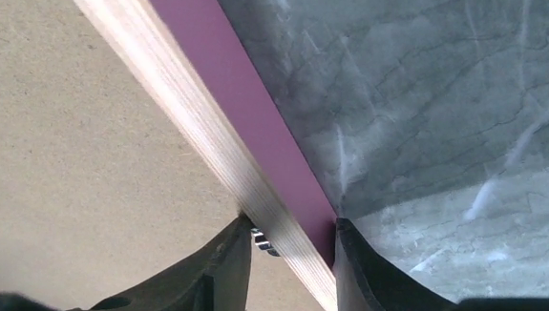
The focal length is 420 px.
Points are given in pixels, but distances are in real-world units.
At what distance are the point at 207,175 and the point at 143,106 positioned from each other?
30 mm

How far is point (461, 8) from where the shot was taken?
0.271 ft

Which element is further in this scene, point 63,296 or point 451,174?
point 63,296

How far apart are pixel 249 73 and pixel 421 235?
0.088 m

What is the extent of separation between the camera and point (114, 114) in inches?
4.89

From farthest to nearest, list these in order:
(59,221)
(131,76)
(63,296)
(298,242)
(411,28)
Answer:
(63,296)
(59,221)
(298,242)
(131,76)
(411,28)

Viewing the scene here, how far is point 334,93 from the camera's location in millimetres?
108

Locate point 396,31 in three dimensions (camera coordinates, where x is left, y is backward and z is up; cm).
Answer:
(-2.7, -9.0, 2.7)

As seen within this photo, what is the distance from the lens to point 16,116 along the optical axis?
137 millimetres

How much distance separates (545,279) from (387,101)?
10.6 centimetres

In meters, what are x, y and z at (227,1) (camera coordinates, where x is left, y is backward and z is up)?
(0.010, -0.097, 0.035)

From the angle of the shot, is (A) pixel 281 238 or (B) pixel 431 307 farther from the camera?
(A) pixel 281 238

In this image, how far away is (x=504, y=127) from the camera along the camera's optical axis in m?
0.101

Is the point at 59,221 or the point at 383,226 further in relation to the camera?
the point at 59,221

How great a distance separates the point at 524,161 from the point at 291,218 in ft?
0.221

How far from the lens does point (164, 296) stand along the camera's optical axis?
3.06 inches

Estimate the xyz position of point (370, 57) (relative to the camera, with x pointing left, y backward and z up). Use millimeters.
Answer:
(-23, -97, 23)

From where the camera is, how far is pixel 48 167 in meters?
0.158

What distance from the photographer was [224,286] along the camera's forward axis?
0.321ft

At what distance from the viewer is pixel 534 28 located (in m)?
0.081

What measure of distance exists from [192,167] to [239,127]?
3.9cm

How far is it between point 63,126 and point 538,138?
0.452ft

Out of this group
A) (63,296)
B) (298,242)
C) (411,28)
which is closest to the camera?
(411,28)
